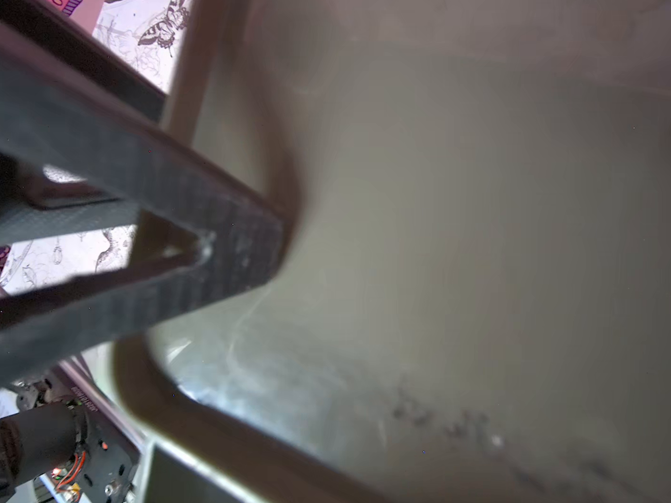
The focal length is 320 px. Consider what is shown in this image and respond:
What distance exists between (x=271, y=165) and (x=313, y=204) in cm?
1.3

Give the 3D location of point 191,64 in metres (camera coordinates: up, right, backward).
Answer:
(0.040, -0.033, -0.070)

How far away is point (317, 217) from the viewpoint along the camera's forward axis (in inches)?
2.56

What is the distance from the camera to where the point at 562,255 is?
0.168 feet

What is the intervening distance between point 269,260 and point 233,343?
20mm

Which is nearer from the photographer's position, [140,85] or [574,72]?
[574,72]

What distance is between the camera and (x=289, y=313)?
6.6 cm

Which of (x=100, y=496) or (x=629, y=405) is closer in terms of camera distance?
(x=629, y=405)

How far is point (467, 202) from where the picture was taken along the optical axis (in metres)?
0.055

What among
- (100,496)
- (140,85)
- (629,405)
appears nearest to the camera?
(629,405)

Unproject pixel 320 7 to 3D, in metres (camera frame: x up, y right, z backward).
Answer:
(0.049, -0.003, -0.067)

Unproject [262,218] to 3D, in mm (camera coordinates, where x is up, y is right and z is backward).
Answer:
(6, -14, -58)

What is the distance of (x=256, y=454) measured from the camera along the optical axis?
6.3 cm

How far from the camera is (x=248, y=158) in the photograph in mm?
70

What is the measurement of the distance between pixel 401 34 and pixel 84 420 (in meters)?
0.450

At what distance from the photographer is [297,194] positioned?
6.7cm

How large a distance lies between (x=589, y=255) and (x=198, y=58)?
0.274 ft

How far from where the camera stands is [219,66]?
73mm

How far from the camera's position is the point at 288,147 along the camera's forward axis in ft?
0.222

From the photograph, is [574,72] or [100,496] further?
[100,496]

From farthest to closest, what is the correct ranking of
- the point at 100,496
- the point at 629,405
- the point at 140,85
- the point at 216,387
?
1. the point at 100,496
2. the point at 140,85
3. the point at 216,387
4. the point at 629,405

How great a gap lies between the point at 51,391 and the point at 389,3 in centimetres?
49.1
